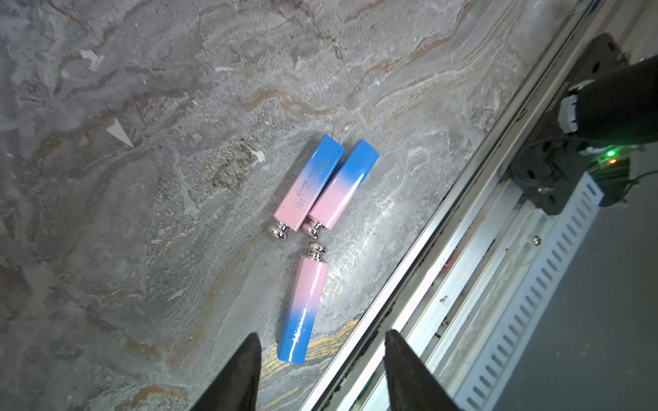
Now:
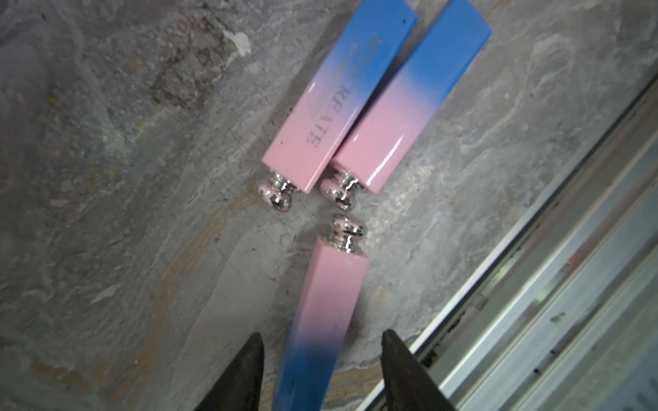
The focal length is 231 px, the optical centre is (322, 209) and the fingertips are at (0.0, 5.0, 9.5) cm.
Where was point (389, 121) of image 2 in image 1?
[335, 194]
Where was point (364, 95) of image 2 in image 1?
[323, 182]
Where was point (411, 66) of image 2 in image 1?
[344, 169]
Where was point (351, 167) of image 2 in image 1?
[317, 218]
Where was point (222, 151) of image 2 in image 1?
[248, 210]
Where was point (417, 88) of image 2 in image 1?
[348, 179]
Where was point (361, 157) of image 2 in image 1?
[322, 212]
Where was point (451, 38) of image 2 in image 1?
[361, 157]
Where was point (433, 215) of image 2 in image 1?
[364, 240]
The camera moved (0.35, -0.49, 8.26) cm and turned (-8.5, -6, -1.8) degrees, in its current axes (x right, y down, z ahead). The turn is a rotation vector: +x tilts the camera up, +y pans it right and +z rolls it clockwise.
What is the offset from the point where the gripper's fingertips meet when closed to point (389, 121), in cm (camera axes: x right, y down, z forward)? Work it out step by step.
Same point in image 1: (335, 194)
Lens distortion: small
Corrected for the turn = (335, 194) rotated by (8.5, 6, 1.8) degrees = (361, 159)
Shift in y = 159 - 121 = 38 px
Pixels from centre = 159 - 209 = -50 px
Depth = (focal length * move down - pixels from centre * move ahead) / shift = (231 * (-0.49) - (-50) * 8.26) / 38 = (-113.19 - (-413)) / 38 = 299.81 / 38 = 7.9 cm
Right of the camera: about 2.3 cm
Down from the camera: about -2.8 cm
From the fingertips = (right, down, depth) - fingertips = (2.3, -2.8, 7.9) - (0.0, 5.0, 9.5) = (2.3, -7.8, -1.6) cm
Between the fingers? no
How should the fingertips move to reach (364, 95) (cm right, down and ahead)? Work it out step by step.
Same point in image 1: (323, 182)
Lens distortion: small, but non-square pixels can throw off triangulation
Depth: about 7.8 cm
Right of the camera: about 1.4 cm
Down from the camera: about -3.6 cm
From the fingertips = (right, down, depth) - fingertips = (1.4, -3.6, 7.8) - (0.0, 5.0, 9.5) = (1.4, -8.6, -1.7) cm
Between the fingers? no
